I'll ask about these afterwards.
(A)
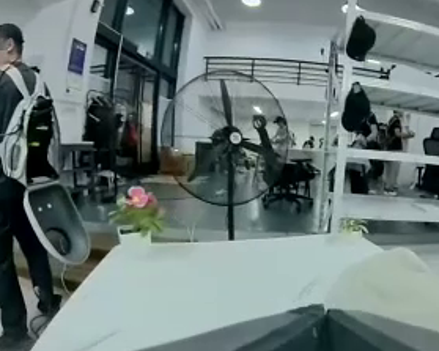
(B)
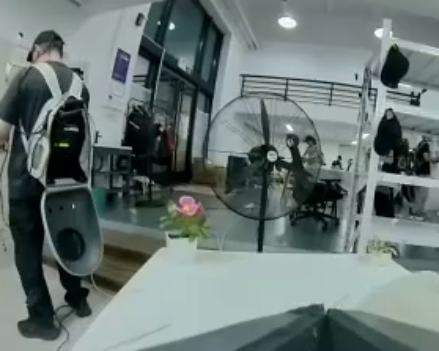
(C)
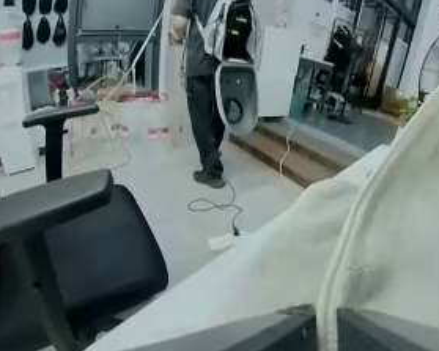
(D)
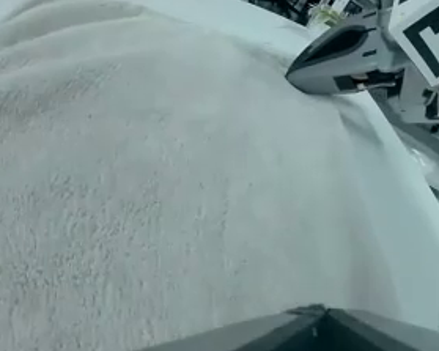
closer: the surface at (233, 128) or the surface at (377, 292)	the surface at (377, 292)
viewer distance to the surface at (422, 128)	1.62 meters
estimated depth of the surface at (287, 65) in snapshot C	2.64 meters
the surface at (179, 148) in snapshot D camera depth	0.15 meters
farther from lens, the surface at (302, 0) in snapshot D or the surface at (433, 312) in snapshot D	the surface at (302, 0) in snapshot D
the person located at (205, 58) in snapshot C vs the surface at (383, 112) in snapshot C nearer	the person located at (205, 58) in snapshot C
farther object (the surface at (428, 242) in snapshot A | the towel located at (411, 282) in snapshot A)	the surface at (428, 242) in snapshot A
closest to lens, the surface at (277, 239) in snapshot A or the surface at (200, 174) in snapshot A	the surface at (277, 239) in snapshot A
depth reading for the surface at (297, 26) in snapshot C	2.86 meters
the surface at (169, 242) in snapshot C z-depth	1.36 meters
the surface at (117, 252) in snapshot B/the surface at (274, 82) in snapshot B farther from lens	the surface at (274, 82) in snapshot B
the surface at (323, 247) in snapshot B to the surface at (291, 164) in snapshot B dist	1.00 meters
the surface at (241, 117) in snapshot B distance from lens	1.42 meters
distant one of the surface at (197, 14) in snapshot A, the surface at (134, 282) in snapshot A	the surface at (197, 14) in snapshot A
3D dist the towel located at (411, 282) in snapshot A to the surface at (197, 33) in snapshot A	7.97 meters
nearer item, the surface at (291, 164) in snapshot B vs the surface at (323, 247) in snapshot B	the surface at (291, 164) in snapshot B
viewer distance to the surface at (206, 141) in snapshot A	1.43 meters
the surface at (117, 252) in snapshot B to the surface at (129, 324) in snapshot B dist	1.99 meters
